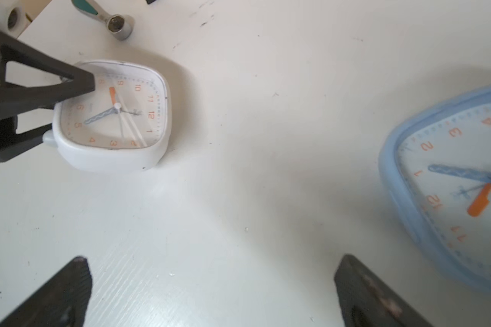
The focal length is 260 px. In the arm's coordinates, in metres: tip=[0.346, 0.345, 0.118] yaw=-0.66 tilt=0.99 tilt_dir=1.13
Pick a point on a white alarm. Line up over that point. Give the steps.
White alarm: at (111, 126)
Going straight down, the gripper lands at: (254, 272)
Offset right in the picture ≈ -0.104 m
Offset up in the picture ≈ 0.099 m
Picture right, in the arm's axes = (cos(yaw), sin(yaw)) = (cos(-0.66), sin(-0.66)) = (0.790, -0.613)
Picture up, in the arm's axes = (-sin(yaw), cos(yaw)) = (0.613, 0.790)
Move = offset right × picture right + offset up × picture up = -0.104 × (0.790, -0.613) + 0.099 × (0.613, 0.790) = (-0.021, 0.142) m
Goal = tip + move = (0.346, 0.345) + (-0.021, 0.142) = (0.325, 0.487) m
Length of the move = √((-0.021)² + 0.142²) = 0.144 m
Already lined up (within 0.02 m)? 0.144 ≥ 0.02, so no
